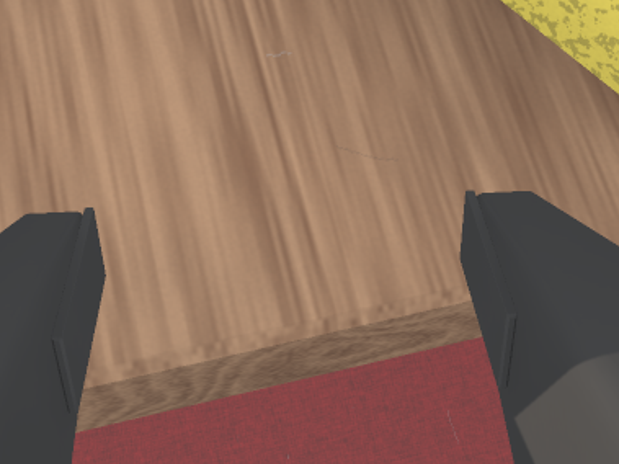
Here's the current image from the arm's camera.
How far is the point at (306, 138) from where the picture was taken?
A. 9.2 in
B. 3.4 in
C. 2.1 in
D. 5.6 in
D
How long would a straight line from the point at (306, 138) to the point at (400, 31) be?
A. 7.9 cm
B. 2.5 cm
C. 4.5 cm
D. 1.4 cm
B
